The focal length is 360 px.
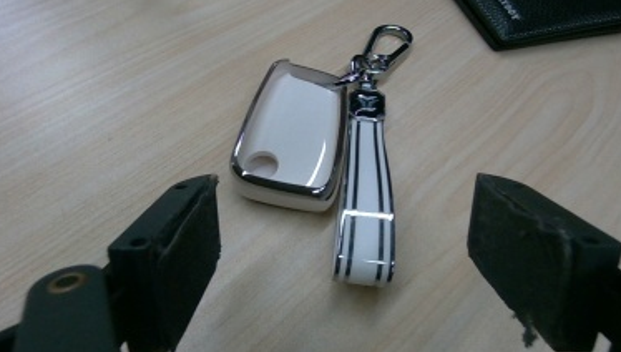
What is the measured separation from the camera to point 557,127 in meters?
0.17

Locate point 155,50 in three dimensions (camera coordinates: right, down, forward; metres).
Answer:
(-0.079, -0.064, 0.183)

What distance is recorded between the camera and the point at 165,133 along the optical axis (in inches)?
6.12

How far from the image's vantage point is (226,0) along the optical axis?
20.9 centimetres

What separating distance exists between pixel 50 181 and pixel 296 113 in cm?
10.0

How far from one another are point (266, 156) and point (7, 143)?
0.359 ft

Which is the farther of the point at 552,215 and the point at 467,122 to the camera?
the point at 467,122

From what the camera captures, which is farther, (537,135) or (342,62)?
(342,62)

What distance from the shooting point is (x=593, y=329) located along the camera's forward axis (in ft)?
0.21

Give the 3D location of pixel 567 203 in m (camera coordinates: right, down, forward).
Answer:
(0.104, 0.011, 0.144)

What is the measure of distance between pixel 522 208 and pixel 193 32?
0.591 feet

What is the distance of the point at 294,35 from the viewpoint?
0.19 m

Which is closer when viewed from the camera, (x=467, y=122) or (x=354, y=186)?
(x=354, y=186)

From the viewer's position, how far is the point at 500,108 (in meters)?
0.17

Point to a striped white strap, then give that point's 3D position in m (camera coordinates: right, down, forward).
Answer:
(364, 211), at (0.018, 0.012, 0.122)

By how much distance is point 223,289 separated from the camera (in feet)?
0.40

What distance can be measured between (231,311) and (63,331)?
0.231 feet

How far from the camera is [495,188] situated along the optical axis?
84mm
